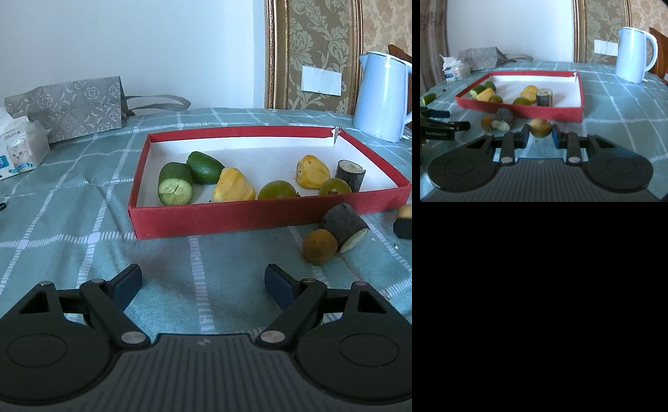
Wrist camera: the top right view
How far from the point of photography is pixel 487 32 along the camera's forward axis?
0.77 meters

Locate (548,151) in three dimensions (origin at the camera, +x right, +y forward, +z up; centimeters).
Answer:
(1.2, 15.6, -7.8)

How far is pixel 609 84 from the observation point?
1.163ft

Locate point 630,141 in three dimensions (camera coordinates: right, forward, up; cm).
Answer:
(15.9, 14.8, -7.5)

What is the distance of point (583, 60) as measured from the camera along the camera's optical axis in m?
0.67

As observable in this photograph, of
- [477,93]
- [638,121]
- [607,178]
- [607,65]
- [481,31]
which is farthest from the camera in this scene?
[481,31]

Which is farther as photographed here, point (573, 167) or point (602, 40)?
point (602, 40)

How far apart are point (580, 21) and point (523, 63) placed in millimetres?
432

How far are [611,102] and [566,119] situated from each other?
0.15 metres

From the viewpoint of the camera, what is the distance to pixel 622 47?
37.2cm

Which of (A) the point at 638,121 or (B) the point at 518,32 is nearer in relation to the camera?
(A) the point at 638,121

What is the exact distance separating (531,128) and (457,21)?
128.4cm

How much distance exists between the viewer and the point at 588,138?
0.261ft

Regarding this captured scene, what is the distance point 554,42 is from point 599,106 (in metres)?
0.65

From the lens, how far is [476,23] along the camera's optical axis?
73.8cm

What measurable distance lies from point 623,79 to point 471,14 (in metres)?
1.23

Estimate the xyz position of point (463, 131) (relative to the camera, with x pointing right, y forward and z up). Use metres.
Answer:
(-0.155, 0.189, -0.067)

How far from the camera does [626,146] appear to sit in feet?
0.47

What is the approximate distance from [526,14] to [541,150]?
0.85 metres

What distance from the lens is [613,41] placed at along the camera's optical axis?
573 mm

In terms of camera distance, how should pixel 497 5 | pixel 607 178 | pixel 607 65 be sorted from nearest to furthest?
pixel 607 178 → pixel 607 65 → pixel 497 5

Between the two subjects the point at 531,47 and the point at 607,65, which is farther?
the point at 531,47

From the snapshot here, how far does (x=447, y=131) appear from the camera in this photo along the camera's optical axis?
0.410 feet
